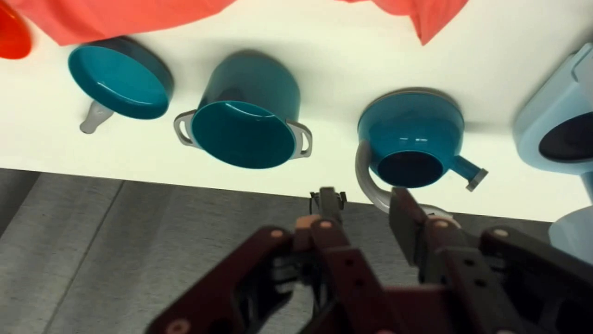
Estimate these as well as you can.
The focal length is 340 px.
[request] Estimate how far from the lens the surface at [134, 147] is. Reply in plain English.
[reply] The distance from the camera to the surface at [134, 147] is 57.6 centimeters.
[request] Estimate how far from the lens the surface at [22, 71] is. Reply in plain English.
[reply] The distance from the camera to the surface at [22, 71] is 45.0 centimeters.
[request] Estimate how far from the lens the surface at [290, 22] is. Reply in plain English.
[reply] The distance from the camera to the surface at [290, 22] is 34.3 centimeters.
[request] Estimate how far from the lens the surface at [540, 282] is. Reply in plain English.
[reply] The distance from the camera to the surface at [540, 282] is 10.5 centimeters.
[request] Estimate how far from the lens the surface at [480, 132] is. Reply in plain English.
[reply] The distance from the camera to the surface at [480, 132] is 44.4 centimeters.
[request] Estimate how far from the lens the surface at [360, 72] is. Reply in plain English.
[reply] The distance from the camera to the surface at [360, 72] is 38.5 centimeters.
